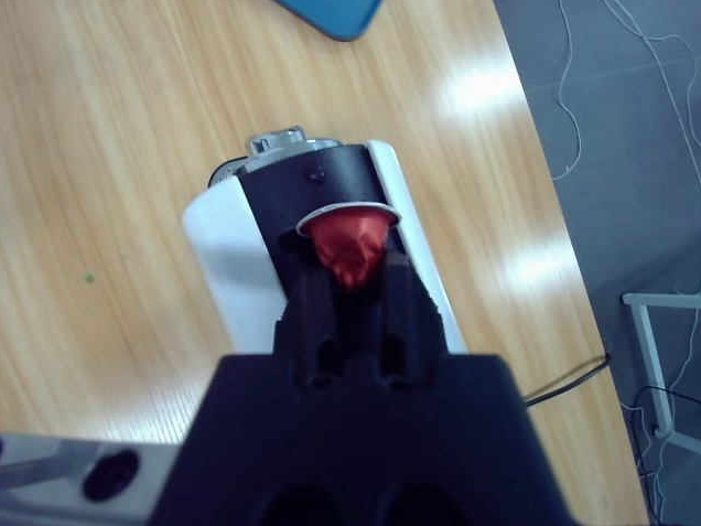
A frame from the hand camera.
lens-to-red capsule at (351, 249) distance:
10.8 centimetres
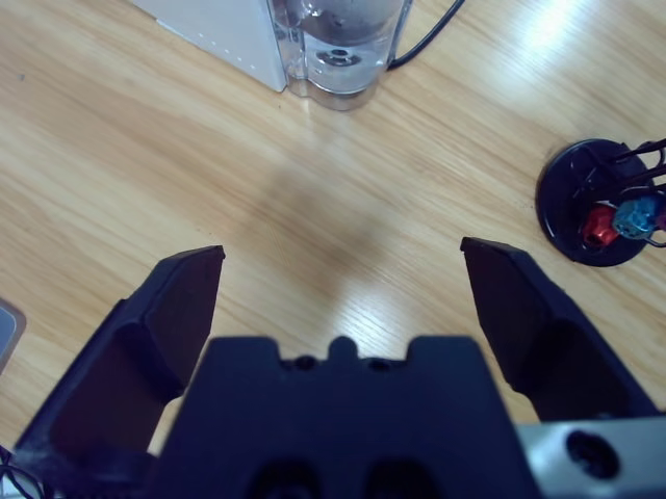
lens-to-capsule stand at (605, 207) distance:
23.1 centimetres
